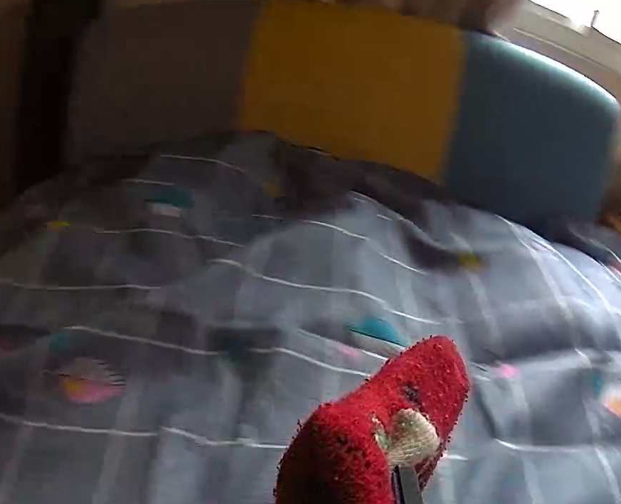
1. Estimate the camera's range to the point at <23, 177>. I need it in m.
0.879 m.
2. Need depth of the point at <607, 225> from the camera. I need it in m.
0.948 m.
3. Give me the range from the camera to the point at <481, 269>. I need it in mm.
608 mm.
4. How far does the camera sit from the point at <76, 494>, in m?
0.289 m.
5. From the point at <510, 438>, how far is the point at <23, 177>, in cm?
109.3 cm.
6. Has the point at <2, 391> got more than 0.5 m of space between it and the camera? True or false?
False.
